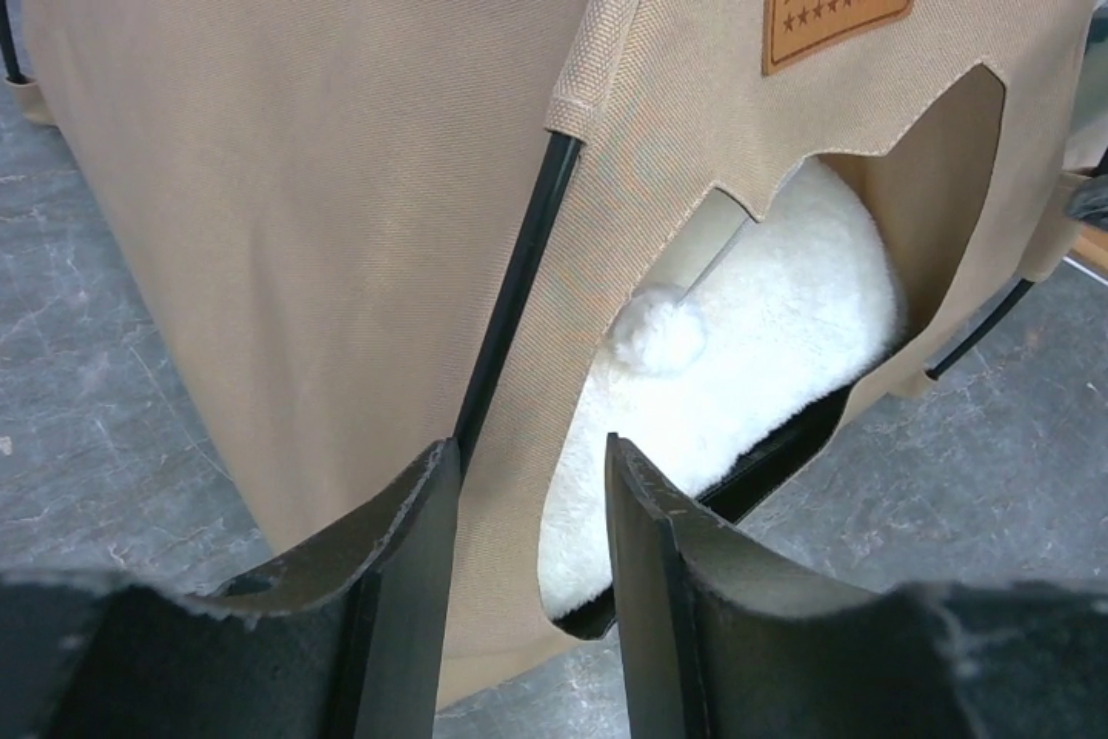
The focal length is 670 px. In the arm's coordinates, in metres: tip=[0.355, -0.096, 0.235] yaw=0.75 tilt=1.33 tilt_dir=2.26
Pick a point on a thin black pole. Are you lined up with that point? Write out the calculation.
Thin black pole: at (564, 147)
Spot straight below the gripper: (526, 462)
Offset right in the image ~ -0.004 m
Offset up in the image ~ 0.045 m
Image right, in the arm's axes = (cos(yaw), sin(yaw)) = (cos(0.75), sin(0.75)) = (0.732, 0.682)
Image up, in the arm's axes = (-sin(yaw), cos(yaw)) = (-0.682, 0.732)
Move = offset right * image right + offset up * image up = -0.004 * (0.732, 0.682) + 0.045 * (-0.682, 0.732) = (-0.034, 0.030) m
Goal = tip + move = (0.355, -0.096) + (-0.034, 0.030) = (0.321, -0.066) m
Distance to move = sqrt((-0.034)**2 + 0.030**2) = 0.045 m
Lined up (within 0.02 m)? 0.045 >= 0.02, so no
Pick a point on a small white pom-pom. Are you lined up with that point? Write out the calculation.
Small white pom-pom: at (657, 330)
Spot straight below the gripper: (526, 462)
Offset right in the image ~ 0.077 m
Offset up in the image ~ 0.093 m
Image right, in the arm's axes = (cos(yaw), sin(yaw)) = (cos(0.75), sin(0.75)) = (0.732, 0.682)
Image up, in the arm's axes = (-sin(yaw), cos(yaw)) = (-0.682, 0.732)
Move = offset right * image right + offset up * image up = 0.077 * (0.732, 0.682) + 0.093 * (-0.682, 0.732) = (-0.007, 0.121) m
Goal = tip + move = (0.355, -0.096) + (-0.007, 0.121) = (0.348, 0.025) m
Distance to move = sqrt((-0.007)**2 + 0.121**2) = 0.121 m
Lined up (within 0.02 m)? 0.121 >= 0.02, so no
